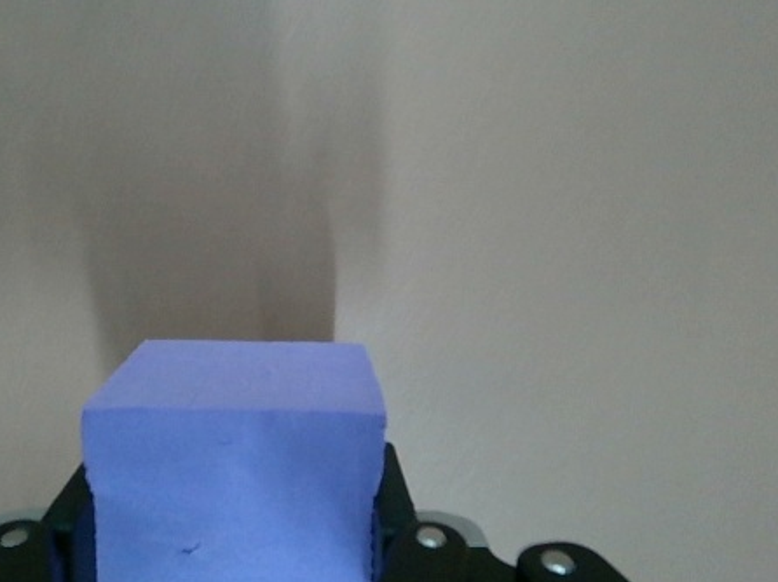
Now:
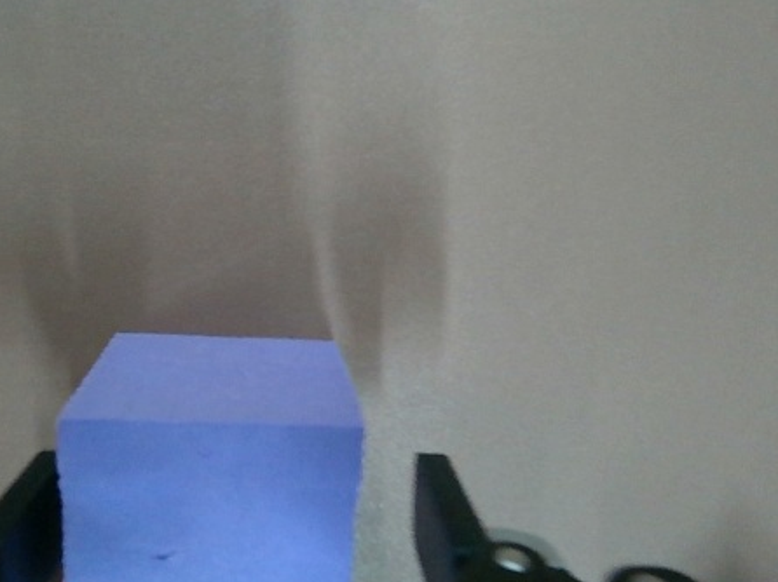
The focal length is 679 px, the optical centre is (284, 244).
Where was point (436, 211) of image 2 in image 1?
hidden
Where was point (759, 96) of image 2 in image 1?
[637, 350]
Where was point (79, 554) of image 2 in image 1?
moved
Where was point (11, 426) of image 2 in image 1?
out of view
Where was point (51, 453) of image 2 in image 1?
on the gripper
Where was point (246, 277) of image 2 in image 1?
hidden
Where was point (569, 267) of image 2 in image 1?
[480, 492]
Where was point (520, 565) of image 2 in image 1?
on the gripper
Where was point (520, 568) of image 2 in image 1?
on the gripper
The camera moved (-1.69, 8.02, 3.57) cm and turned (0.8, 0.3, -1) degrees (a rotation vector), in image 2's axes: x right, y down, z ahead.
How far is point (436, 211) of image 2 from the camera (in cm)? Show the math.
Match in image 1: hidden, so can't triangulate
Depth ≈ 18.3 cm
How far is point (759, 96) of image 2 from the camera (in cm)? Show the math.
Match in image 1: (637, 350)
Lens distortion: small
Without the rotation = (637, 350) rotated by (-0.8, -0.3, 1) degrees = (631, 366)
Shift in y = 366 - 96 = 270 px
Pixels from centre = 366 - 244 = 122 px
Depth = (focal length × move down - pixels from centre × move ahead) / shift = (679 × 8.02 - 122 × 3.57) / 270 = (5445.58 - 435.54) / 270 = 5010.04 / 270 = 18.6 cm
